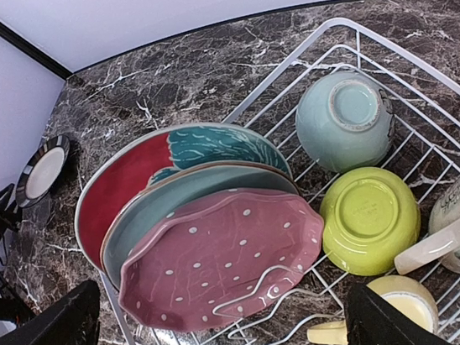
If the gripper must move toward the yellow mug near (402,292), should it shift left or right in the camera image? right
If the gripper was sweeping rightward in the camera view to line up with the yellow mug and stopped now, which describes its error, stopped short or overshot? stopped short
